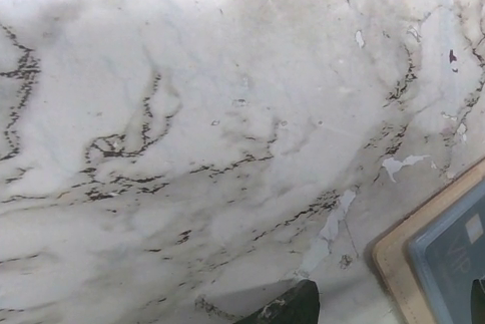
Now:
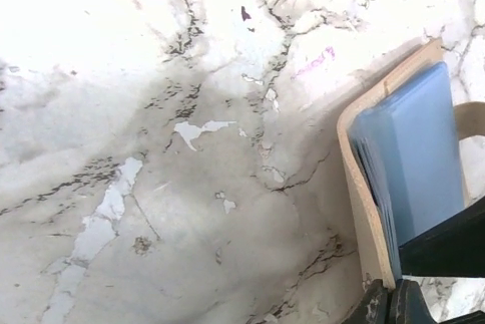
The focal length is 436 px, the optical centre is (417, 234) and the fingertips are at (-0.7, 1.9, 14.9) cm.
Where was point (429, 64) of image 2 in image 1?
out of view
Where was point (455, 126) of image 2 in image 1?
out of view
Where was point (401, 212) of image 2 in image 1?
out of view
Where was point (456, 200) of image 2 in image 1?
out of view
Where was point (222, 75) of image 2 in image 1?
[426, 114]
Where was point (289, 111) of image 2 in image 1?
[474, 144]
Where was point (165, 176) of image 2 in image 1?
[370, 204]
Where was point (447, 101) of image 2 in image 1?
out of view
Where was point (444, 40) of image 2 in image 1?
out of view
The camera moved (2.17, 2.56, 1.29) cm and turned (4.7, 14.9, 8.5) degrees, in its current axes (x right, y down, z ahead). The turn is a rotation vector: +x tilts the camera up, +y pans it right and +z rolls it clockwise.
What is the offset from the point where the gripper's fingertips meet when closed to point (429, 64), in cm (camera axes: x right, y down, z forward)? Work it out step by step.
Match in image 1: out of view, so can't triangulate
Depth by eye ≈ 22.0 cm
Right of the camera = (x - centre x) * depth / focal length = (429 - 417) * 22.0 / 436 = 0.6 cm
Down from the camera = (y - centre y) * depth / focal length = (64 - 234) * 22.0 / 436 = -8.6 cm
Offset = (right, down, depth) - fingertips = (0.6, -8.6, 22.0) - (-0.7, 1.9, 14.9) = (1.3, -10.5, 7.1) cm
Is that point where the fingertips would close? no
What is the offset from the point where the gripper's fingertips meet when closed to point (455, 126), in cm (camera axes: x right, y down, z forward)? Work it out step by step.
Match in image 1: out of view, so can't triangulate
Depth by eye ≈ 23.0 cm
Right of the camera = (x - centre x) * depth / focal length = (455 - 417) * 23.0 / 436 = 2.0 cm
Down from the camera = (y - centre y) * depth / focal length = (126 - 234) * 23.0 / 436 = -5.7 cm
Offset = (right, down, depth) - fingertips = (2.0, -5.7, 23.0) - (-0.7, 1.9, 14.9) = (2.7, -7.6, 8.1) cm
Is that point where the fingertips would close? no
